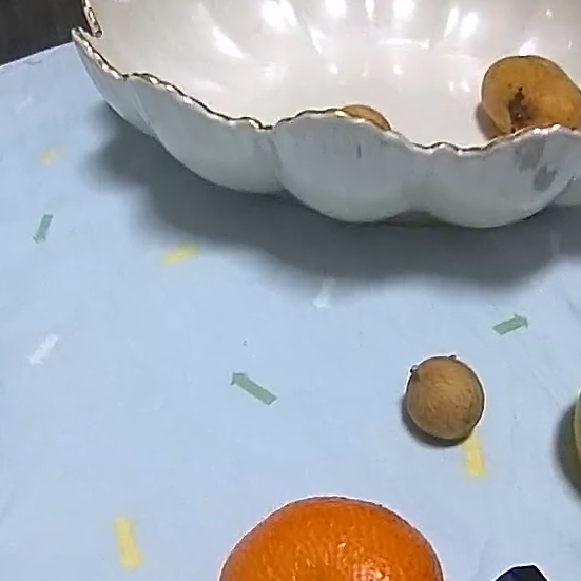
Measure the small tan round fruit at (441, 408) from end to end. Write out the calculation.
Actual size ≈ 2.3 cm
Edges: (433, 438), (457, 358)
Size in pixels = √((457 - 433)² + (438 - 358)²) = 84 px
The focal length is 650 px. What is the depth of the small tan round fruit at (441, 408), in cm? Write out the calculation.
Depth = focal length · actual size / size in pixels = 650 · 2.3 / 84 = 17.8 cm
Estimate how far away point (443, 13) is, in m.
0.328
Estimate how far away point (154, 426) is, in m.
0.184
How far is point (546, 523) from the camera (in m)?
0.153
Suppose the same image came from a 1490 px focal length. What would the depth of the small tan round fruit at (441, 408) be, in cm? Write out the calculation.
Depth = focal length · actual size / size in pixels = 1490 · 2.3 / 84 = 40.8 cm
